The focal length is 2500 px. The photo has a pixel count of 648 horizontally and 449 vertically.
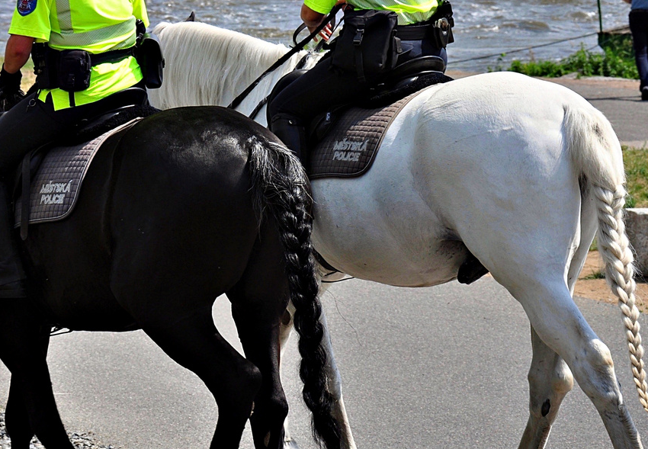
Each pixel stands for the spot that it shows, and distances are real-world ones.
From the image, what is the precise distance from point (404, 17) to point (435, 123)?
109 cm

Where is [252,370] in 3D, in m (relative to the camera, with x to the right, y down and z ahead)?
(-0.24, 0.50, 8.59)

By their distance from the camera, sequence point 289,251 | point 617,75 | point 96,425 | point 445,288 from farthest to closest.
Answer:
point 617,75 > point 445,288 > point 96,425 > point 289,251

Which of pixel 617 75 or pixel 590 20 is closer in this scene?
pixel 617 75

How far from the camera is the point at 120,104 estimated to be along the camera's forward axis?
9.48 m

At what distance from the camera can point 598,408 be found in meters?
9.01

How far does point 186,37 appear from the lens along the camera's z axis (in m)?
12.0

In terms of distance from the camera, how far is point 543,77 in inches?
1545

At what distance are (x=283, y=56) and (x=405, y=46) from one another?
42.9 inches

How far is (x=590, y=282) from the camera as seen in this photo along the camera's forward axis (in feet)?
56.6

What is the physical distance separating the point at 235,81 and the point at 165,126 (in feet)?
10.2

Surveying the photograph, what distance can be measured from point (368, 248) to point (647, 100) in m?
24.2

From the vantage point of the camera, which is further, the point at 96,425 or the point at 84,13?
the point at 96,425

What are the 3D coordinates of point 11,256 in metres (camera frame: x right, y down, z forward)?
(-1.14, 0.12, 9.10)

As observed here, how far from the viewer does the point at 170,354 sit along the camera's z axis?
345 inches

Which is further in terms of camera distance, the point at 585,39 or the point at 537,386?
the point at 585,39

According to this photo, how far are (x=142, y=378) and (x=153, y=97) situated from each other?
5.25 feet

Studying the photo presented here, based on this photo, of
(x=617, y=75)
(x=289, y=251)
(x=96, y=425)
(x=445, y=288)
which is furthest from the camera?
(x=617, y=75)

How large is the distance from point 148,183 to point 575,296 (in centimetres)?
803

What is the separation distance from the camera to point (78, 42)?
912 centimetres

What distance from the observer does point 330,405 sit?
8.82 metres

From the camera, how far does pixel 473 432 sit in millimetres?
11578

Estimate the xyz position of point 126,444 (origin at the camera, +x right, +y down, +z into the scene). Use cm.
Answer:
(-89, 99, 1129)
